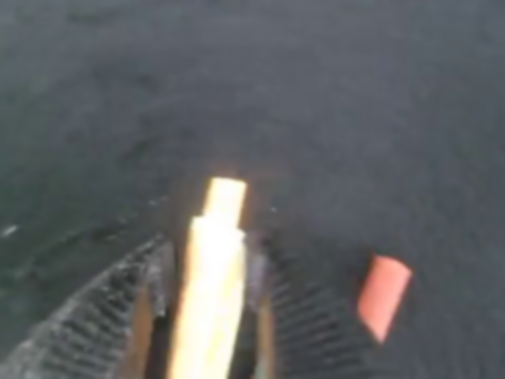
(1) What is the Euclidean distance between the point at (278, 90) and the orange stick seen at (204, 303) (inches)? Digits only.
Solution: 2
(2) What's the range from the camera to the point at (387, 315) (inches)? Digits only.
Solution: 5
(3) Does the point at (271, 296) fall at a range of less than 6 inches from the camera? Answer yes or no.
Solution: yes
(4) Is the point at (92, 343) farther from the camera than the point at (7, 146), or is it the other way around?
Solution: point at (7, 146)
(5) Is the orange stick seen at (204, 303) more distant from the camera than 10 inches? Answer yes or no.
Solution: no
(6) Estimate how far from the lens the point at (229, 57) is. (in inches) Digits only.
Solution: 5
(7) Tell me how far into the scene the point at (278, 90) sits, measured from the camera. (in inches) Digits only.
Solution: 5
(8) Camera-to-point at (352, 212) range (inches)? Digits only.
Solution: 5
